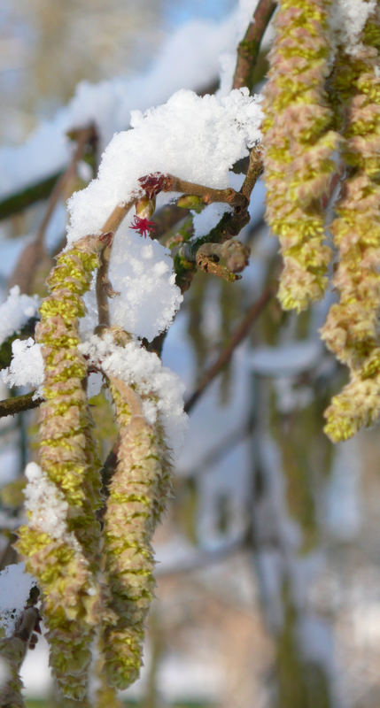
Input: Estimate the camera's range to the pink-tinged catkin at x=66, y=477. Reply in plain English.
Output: The depth is 11 centimetres.
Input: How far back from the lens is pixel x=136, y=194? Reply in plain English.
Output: Close to 12 centimetres.
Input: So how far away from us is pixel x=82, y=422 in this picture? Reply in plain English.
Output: Its depth is about 12 centimetres.
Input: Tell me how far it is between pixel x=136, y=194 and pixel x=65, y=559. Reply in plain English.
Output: My estimate is 4 centimetres.
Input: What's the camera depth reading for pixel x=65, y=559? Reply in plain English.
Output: Looks like 11 centimetres.
